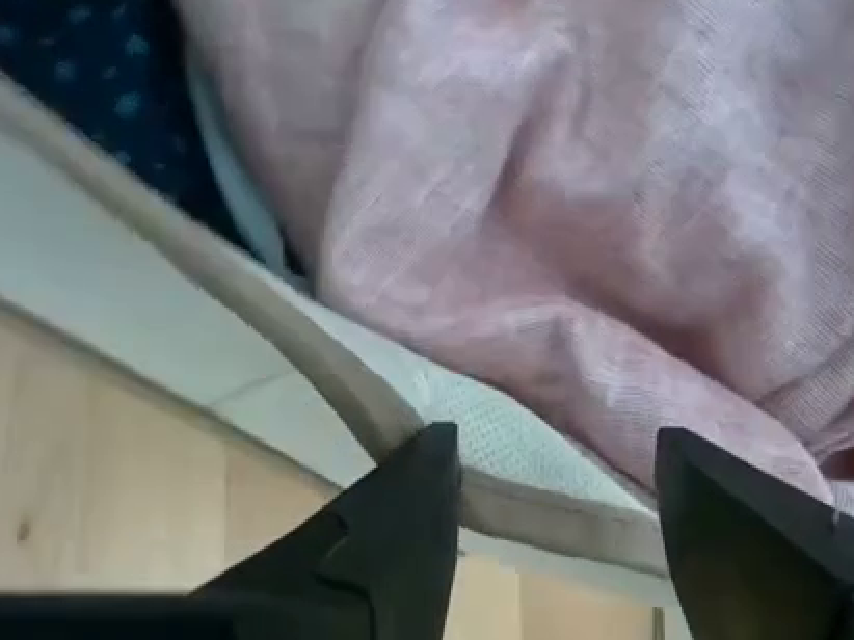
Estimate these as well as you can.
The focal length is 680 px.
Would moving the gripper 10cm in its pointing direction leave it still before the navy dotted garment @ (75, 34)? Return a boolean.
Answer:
true
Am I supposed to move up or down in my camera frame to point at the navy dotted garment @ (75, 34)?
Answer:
up
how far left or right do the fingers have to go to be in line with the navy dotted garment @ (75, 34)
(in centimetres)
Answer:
left 15.1
